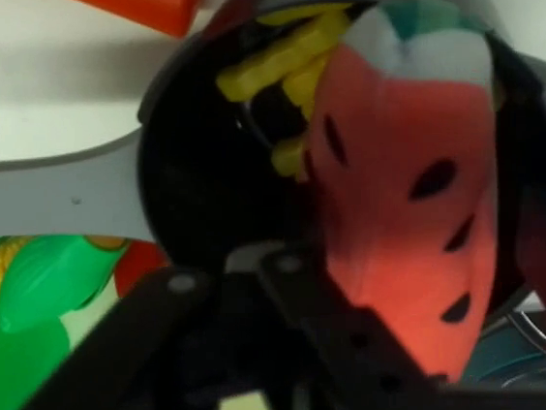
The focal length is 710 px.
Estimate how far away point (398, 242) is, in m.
0.152
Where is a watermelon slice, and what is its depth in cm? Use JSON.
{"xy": [405, 170], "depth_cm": 15.0}
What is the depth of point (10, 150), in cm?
29.6
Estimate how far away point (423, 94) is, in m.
0.150
